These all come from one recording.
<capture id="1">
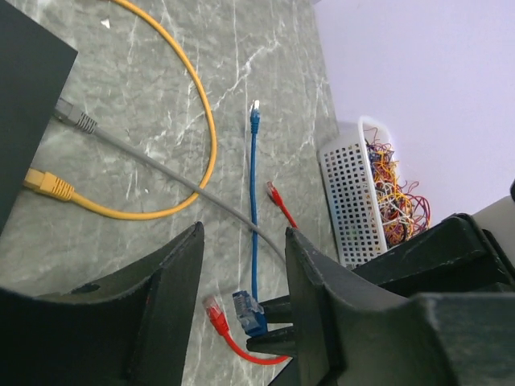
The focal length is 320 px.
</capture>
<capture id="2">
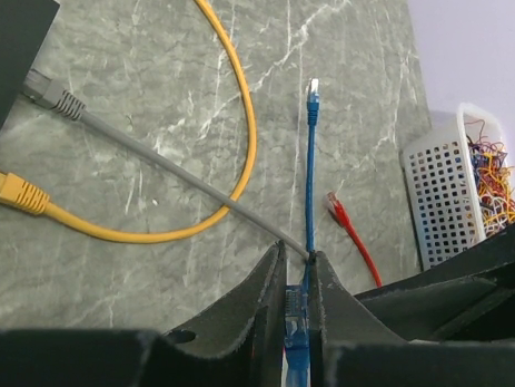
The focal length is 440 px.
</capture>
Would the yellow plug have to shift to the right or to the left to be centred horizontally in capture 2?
Right
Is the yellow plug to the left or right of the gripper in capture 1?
Left
